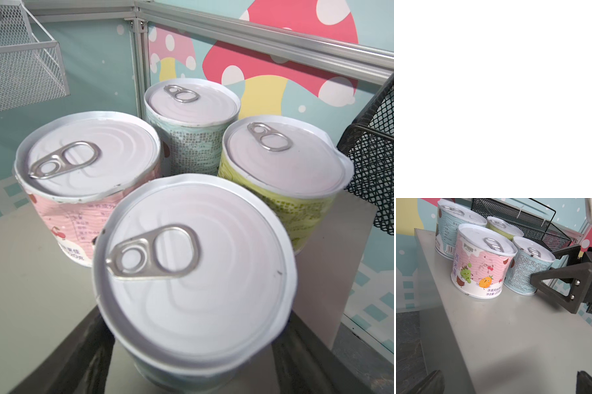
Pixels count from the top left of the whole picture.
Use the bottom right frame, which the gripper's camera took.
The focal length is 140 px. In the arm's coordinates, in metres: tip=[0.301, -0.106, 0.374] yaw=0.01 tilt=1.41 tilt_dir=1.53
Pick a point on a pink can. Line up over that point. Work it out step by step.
Pink can: at (480, 269)
Where the gripper would land: (500, 391)
Error right in the image ≈ -0.040 m
Error up in the image ≈ 0.097 m
Image right, in the arm's axes = (cos(yaw), sin(yaw)) = (cos(0.01), sin(0.01)) = (1.000, 0.010)
Image up, in the arm's axes = (-sin(yaw), cos(yaw)) = (-0.010, 1.000)
Move = error right × image right + error up × image up = -0.040 × (1.000, 0.010) + 0.097 × (-0.010, 1.000) = (-0.041, 0.097) m
New position = tip + move = (0.301, -0.106) + (-0.041, 0.097) = (0.260, -0.009) m
Distance to move = √((-0.041)² + 0.097²) = 0.105 m
Lined up to begin with (within 0.02 m)? 0.105 ≥ 0.02, so no
